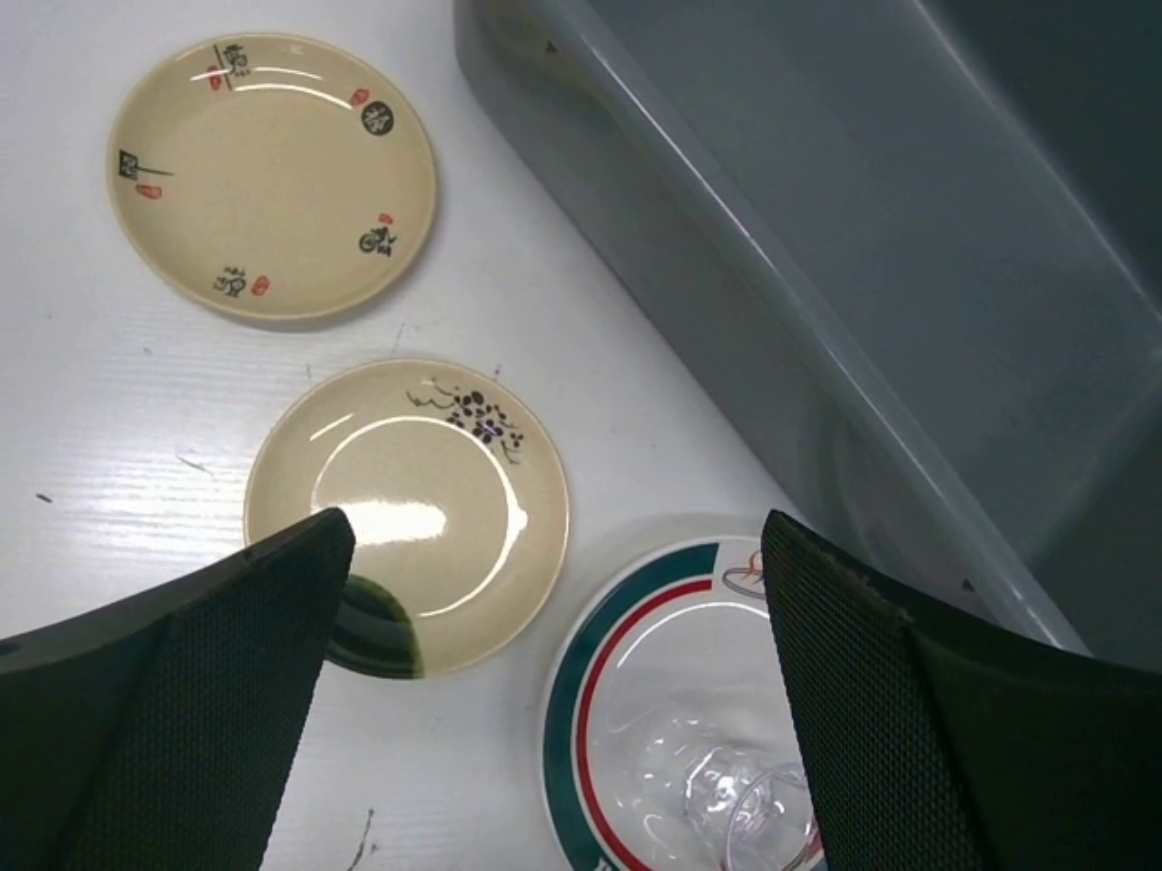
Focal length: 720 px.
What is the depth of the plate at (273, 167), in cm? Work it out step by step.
Physical size ≈ 15.1 cm
Opposite edges: (108, 177), (434, 177)
Size in the image = 434 - 108 = 326 px
Depth = focal length * physical size / size in the image = 720 * 15.1 / 326 = 33.3 cm
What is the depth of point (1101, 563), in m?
0.39
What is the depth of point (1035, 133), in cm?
48.3
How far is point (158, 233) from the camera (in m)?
0.33
